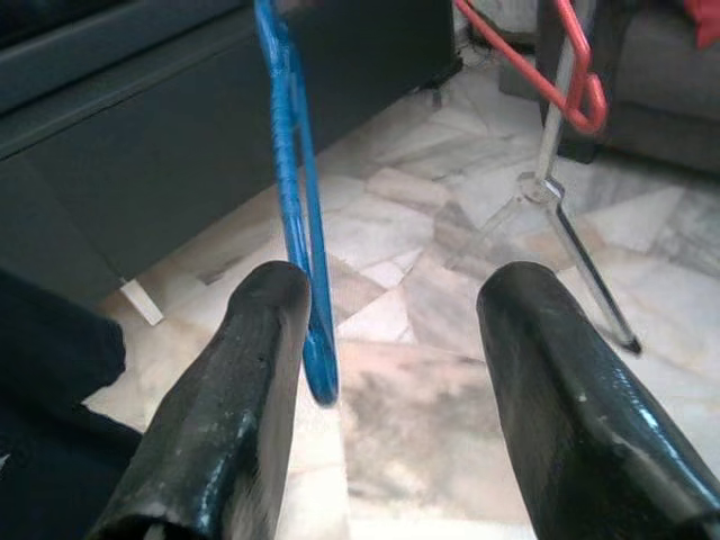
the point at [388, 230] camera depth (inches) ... 46.8
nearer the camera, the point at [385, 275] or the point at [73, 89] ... point at [73, 89]
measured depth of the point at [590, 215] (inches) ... 42.8
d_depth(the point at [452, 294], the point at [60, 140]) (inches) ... 9.9
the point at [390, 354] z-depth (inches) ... 36.3
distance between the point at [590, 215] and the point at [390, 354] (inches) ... 23.9
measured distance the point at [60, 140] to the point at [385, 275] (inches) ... 27.4
